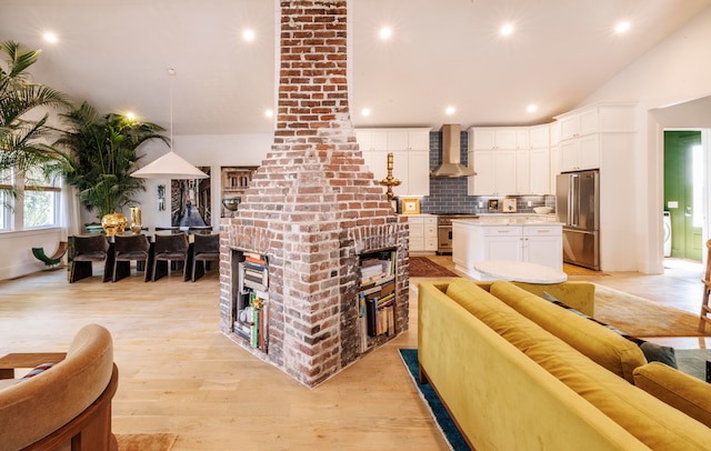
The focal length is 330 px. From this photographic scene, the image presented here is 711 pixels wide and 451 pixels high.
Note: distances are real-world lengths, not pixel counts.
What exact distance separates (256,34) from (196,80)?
1640 millimetres

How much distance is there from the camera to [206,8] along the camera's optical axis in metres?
4.24

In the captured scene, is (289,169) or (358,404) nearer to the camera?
(358,404)

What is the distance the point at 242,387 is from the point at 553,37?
604 cm

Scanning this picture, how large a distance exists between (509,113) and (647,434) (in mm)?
7062

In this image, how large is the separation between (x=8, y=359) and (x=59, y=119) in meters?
6.43

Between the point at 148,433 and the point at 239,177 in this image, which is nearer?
the point at 148,433

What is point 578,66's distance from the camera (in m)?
5.45

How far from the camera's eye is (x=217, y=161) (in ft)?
24.3

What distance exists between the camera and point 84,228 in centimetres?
674

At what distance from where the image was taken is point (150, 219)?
7.39 m

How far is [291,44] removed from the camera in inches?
101

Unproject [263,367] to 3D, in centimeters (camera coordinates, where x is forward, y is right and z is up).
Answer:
(243, -68, -106)

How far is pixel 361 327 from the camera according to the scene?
2.57m

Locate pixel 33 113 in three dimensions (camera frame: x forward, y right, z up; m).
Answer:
(5.38, -5.31, 1.84)

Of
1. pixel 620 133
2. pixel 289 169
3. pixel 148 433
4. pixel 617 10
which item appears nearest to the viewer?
pixel 148 433

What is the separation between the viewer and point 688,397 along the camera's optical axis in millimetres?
876

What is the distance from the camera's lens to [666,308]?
3580mm

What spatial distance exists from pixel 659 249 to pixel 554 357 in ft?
19.2

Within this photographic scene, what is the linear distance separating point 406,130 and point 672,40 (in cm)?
430

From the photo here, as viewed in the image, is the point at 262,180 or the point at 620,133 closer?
the point at 262,180

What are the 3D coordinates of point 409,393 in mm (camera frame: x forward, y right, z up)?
(2084, 345, -1077)

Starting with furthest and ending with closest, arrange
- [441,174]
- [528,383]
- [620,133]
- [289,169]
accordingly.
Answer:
1. [441,174]
2. [620,133]
3. [289,169]
4. [528,383]
